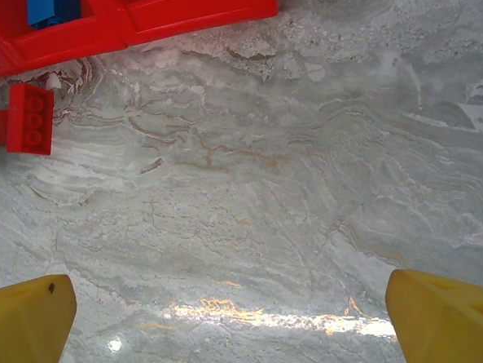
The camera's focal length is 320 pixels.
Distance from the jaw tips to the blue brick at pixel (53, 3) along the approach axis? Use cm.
24.1 centimetres

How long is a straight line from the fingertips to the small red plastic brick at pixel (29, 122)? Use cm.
28.2 centimetres

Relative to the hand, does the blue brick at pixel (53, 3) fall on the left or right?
Left

